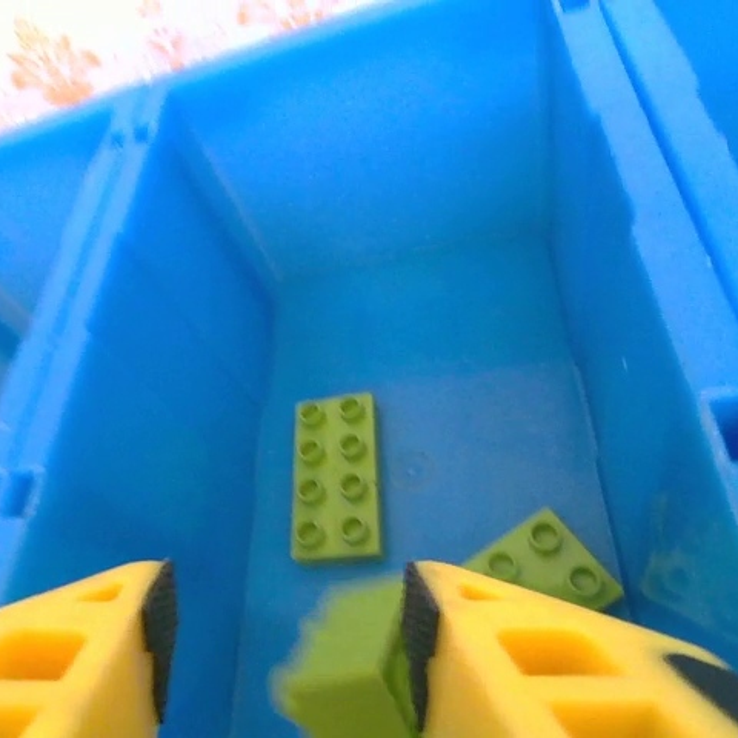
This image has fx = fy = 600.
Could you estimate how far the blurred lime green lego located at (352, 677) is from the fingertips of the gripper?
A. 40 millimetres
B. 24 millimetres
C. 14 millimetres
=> B.
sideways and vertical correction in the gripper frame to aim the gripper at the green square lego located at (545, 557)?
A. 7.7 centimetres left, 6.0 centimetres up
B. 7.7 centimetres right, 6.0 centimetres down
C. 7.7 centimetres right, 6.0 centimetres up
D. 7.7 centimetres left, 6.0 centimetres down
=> B.
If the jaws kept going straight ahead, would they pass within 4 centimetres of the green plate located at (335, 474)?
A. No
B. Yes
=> A.
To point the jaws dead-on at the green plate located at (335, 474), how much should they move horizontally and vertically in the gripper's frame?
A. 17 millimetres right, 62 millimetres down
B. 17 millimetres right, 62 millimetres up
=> A.
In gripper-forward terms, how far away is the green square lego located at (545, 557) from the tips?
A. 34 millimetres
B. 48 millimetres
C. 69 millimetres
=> C.
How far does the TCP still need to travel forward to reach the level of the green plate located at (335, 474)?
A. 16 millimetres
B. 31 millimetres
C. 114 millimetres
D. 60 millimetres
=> C.
